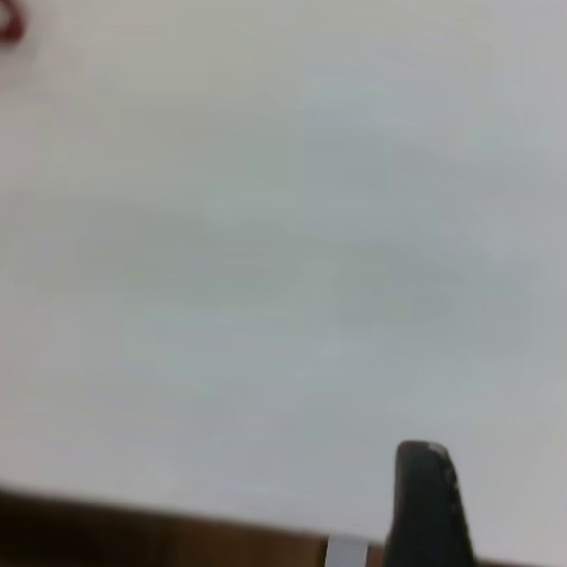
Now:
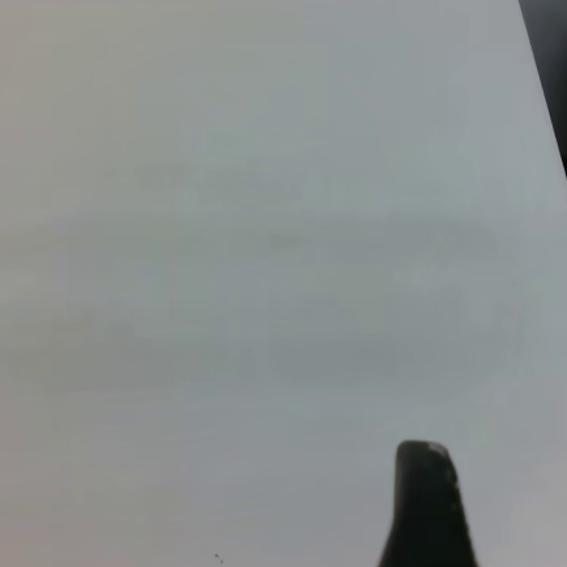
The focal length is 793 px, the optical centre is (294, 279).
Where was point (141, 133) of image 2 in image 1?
[253, 53]
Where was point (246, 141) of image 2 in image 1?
[352, 78]
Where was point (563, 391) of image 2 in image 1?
out of view
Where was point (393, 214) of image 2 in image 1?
[482, 177]
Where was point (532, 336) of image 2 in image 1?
out of view
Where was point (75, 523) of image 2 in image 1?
[134, 406]
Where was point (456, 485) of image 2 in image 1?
on the gripper
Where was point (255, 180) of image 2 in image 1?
[353, 119]
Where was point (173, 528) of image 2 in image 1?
[220, 429]
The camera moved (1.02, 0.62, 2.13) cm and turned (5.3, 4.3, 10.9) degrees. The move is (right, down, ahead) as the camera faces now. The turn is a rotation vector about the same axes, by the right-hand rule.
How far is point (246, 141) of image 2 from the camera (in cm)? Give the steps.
In image 1: (352, 78)
Lens distortion: small
Corrected for the turn = (352, 78) rotated by (-5.3, -4.3, -10.9) degrees = (261, 153)
Disparity in x = 261 - 246 = 15 px
Pixels from centre = 261 - 294 = -33 px
Depth = (focal length * move right - pixels from centre * move ahead) / disparity = (793 * 1.02 - (-33) * 2.13) / 15 = (808.86 - (-70.29)) / 15 = 879.15 / 15 = 58.6 cm
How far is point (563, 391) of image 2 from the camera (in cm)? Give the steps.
In image 1: out of view, so can't triangulate
Estimated depth ~ 50.0 cm
